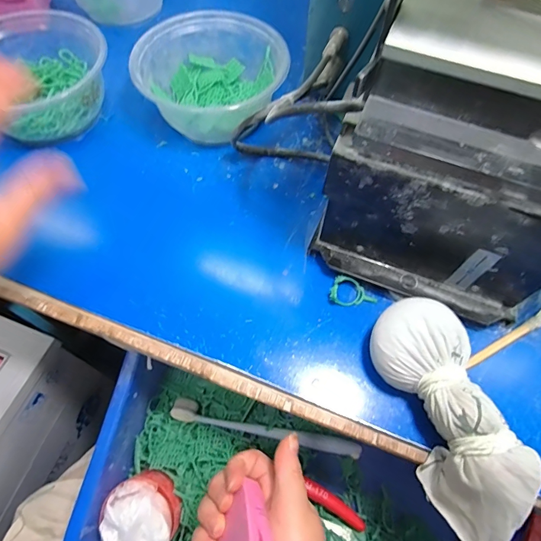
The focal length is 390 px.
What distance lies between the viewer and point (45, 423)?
478 mm

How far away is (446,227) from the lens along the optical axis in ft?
0.757

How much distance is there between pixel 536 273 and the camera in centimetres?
24.0

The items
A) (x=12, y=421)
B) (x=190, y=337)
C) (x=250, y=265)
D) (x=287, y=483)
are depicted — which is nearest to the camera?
(x=287, y=483)

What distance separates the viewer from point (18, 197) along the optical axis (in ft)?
0.691

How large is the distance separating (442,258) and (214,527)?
0.791ft

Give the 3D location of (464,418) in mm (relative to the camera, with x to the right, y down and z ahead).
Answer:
(109, 83, 217)

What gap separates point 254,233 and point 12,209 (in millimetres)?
172

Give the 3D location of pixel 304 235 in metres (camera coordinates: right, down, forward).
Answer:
(0.028, -0.029, 0.323)

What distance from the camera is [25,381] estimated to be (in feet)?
1.364

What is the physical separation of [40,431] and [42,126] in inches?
14.08

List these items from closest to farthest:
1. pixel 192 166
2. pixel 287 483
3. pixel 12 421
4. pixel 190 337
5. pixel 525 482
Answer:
pixel 525 482 → pixel 287 483 → pixel 190 337 → pixel 192 166 → pixel 12 421

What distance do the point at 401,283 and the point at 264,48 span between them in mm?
252

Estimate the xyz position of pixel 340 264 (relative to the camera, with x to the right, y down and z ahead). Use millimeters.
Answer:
(53, -4, 293)

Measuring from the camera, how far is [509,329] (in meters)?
0.284

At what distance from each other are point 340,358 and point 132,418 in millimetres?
210

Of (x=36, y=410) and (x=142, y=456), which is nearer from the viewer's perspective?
(x=142, y=456)

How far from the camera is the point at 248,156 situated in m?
0.363

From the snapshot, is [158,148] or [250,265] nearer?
[250,265]

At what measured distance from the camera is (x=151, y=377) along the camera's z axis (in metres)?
0.363

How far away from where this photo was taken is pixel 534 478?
8.10 inches

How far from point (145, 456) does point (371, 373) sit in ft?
0.760

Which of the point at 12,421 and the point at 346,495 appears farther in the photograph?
the point at 12,421
